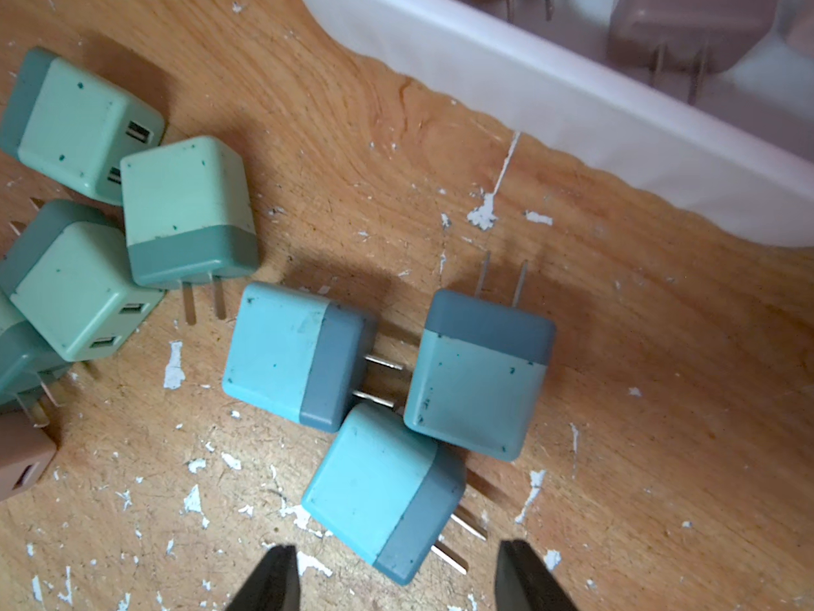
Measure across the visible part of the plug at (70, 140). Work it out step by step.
Physical span ≈ 4.0 cm
Edge pixels: (51, 177), (102, 79)
Apparent span = √((102 − 51)² + (177 − 79)²) = 110 px
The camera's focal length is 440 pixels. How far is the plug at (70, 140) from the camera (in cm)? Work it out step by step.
Depth = focal length × physical span / apparent span = 440 × 4.0 / 110 = 16.0 cm
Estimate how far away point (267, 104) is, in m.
0.179
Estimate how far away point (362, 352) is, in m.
0.154
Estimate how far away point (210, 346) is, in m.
0.184
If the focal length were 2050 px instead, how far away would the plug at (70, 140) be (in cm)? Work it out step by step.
Depth = focal length × physical span / apparent span = 2050 × 4.0 / 110 = 74.5 cm
